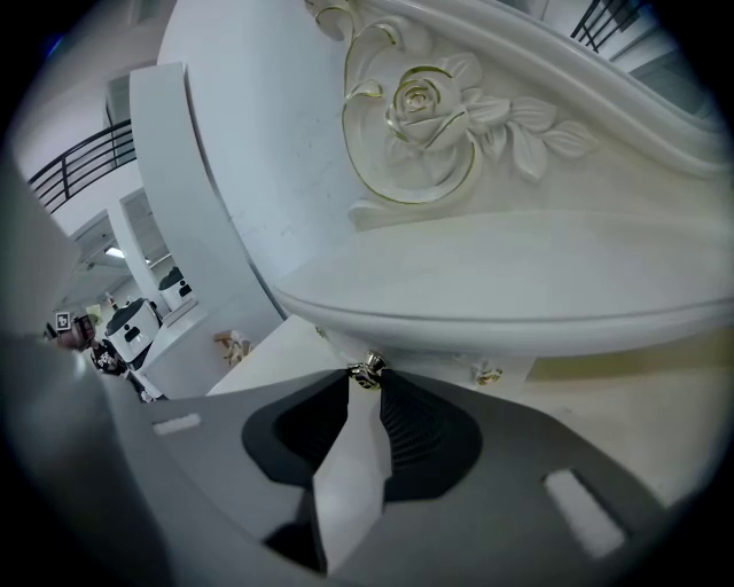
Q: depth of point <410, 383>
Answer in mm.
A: 85 mm.
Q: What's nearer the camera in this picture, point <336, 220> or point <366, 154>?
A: Point <366, 154>.
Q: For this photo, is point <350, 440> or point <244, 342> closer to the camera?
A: Point <350, 440>.
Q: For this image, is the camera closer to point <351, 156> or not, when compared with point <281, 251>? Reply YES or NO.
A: YES.
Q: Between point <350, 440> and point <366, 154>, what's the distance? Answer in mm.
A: 238 mm.
